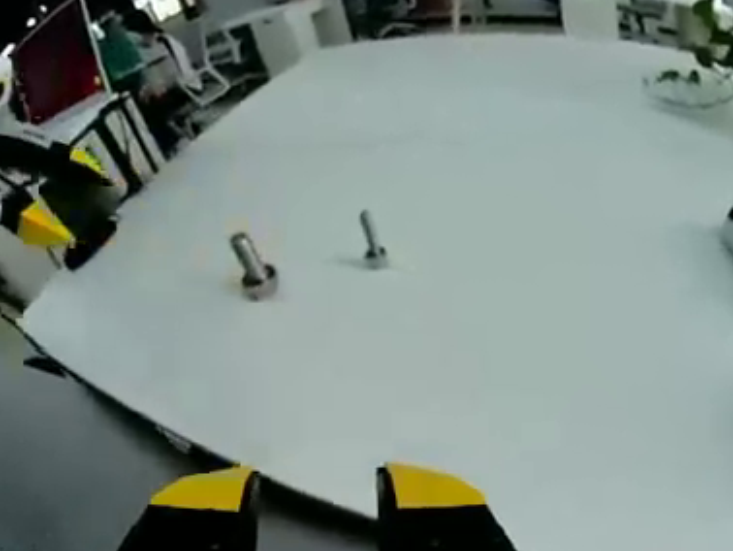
(1) depth from camera for pixel (x=4, y=255)
Round it.
Solution: approximately 61 in
(2) Hey, which is nearer the camera, pixel (x=210, y=10) or pixel (x=495, y=480)?
Solution: pixel (x=495, y=480)
(3) Estimate the camera's range to pixel (x=625, y=421). Round it.
Solution: approximately 9 in
(4) How far off is pixel (x=86, y=70) from whoever took this picture? Round it.
Solution: approximately 24 in
(5) I wonder if pixel (x=559, y=371) is further away from the camera than pixel (x=233, y=187). (yes/no)
Solution: no
(6) Any idea how far pixel (x=86, y=70) is from pixel (x=559, y=371)? Round it.
Solution: approximately 36 in
